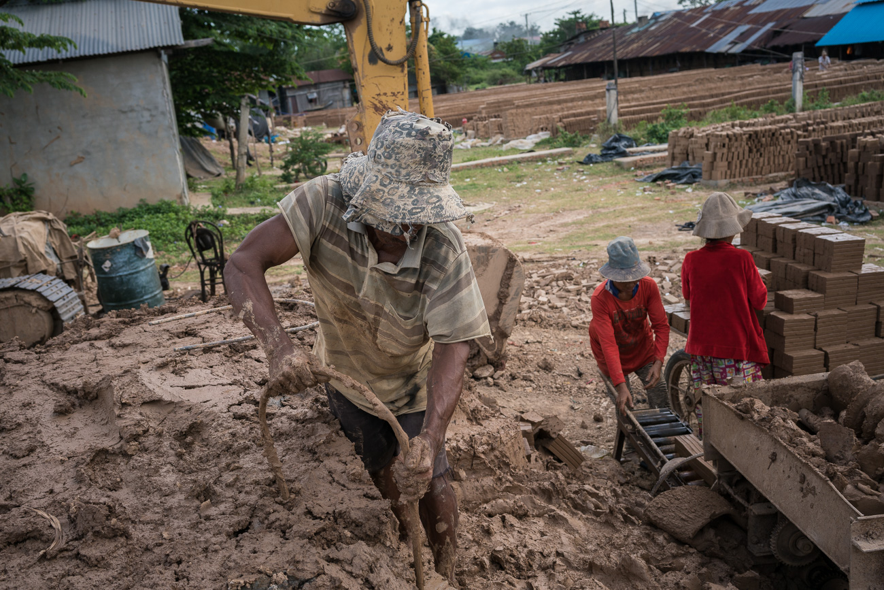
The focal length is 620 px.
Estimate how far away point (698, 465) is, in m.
3.68
